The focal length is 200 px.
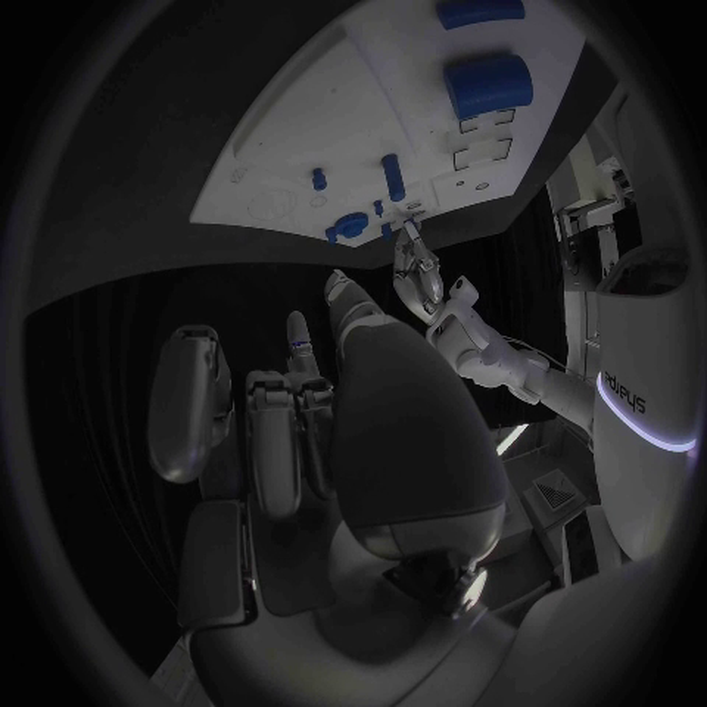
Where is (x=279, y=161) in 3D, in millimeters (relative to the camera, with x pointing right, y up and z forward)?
(-59, 132, 133)

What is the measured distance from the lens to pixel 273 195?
0.643ft

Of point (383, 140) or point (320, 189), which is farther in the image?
point (320, 189)

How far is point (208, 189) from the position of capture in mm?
141

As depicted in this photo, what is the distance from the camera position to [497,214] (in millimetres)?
381

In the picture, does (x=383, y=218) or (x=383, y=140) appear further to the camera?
(x=383, y=218)

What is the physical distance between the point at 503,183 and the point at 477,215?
183mm

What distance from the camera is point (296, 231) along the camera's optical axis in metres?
0.313

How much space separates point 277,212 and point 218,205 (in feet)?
0.277

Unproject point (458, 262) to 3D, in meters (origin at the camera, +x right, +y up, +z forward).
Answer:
(0.709, 0.462, 1.104)

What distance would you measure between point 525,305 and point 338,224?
1.419 meters

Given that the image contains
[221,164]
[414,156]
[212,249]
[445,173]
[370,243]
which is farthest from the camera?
[370,243]

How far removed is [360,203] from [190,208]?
0.237m

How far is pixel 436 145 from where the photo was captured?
0.160 meters

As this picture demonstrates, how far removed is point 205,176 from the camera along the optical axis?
0.429 ft

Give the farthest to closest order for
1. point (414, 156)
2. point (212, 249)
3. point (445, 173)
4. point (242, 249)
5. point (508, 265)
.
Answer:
point (508, 265)
point (242, 249)
point (212, 249)
point (445, 173)
point (414, 156)

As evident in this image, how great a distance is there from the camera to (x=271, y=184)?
0.178 m

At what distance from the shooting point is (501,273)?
1.079 m

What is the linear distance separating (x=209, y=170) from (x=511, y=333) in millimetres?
1612

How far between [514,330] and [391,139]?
4.872 ft

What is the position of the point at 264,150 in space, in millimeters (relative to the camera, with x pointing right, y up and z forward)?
(-66, 127, 116)

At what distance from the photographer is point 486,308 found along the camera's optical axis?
1.146 meters

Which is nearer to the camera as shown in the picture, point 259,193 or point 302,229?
point 259,193
